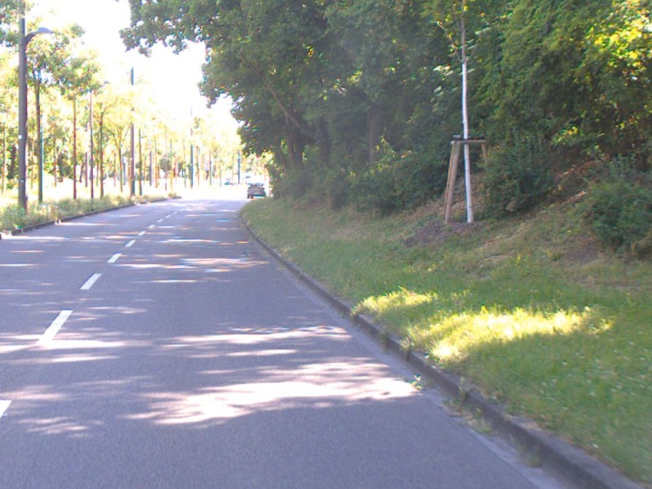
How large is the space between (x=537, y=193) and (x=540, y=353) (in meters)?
9.65

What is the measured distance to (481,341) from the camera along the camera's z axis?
33.1ft

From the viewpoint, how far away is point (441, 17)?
19488 millimetres

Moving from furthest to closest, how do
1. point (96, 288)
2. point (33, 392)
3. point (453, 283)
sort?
1. point (96, 288)
2. point (453, 283)
3. point (33, 392)

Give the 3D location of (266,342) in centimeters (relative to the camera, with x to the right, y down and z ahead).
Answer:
(-58, 90, 1206)

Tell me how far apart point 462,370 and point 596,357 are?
1008 mm

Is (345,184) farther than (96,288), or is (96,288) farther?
(345,184)

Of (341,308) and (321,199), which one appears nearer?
(341,308)

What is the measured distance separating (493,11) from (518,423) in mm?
12362

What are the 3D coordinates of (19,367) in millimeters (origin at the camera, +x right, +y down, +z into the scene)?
(-2512, 971, 10048)

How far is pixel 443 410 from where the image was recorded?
866 cm

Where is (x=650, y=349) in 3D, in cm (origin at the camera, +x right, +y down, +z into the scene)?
(232, 71, 933)

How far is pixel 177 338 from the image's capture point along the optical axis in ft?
40.1

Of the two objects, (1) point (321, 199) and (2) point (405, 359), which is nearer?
(2) point (405, 359)

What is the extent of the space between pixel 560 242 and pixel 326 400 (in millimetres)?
8030

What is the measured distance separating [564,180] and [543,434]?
12781 mm

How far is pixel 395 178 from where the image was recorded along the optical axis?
25618 millimetres

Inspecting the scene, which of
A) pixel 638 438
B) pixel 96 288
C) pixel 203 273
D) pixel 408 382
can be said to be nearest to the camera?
pixel 638 438

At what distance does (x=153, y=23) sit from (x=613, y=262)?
26.0 meters

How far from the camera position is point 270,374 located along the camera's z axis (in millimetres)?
10077

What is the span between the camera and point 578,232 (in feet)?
53.6

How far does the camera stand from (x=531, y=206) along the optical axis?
1878 centimetres

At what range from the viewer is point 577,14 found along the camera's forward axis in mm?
16288
